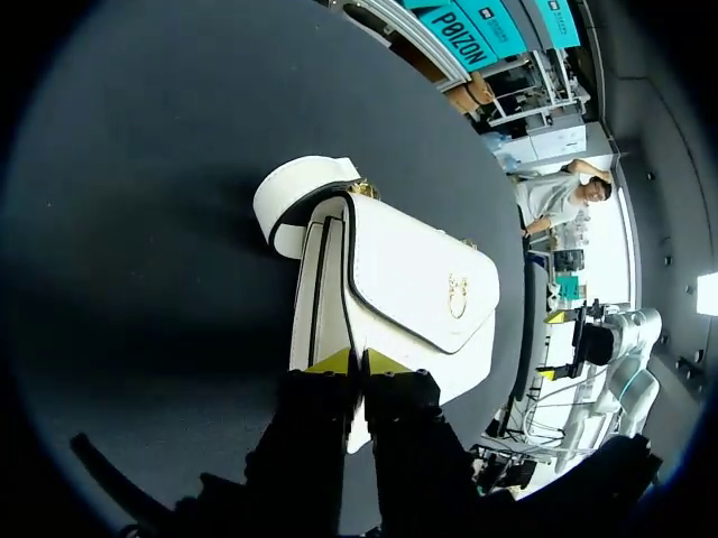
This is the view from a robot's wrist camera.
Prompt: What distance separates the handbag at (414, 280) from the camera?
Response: Approximately 0.137 meters.

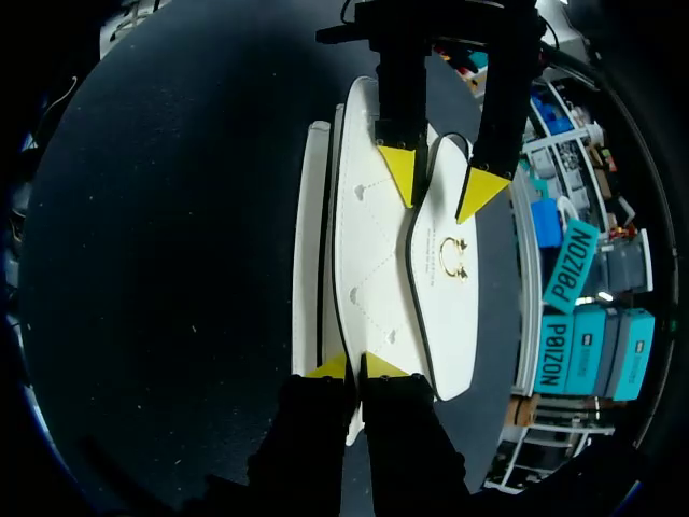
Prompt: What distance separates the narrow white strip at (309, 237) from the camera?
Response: Approximately 0.134 meters.

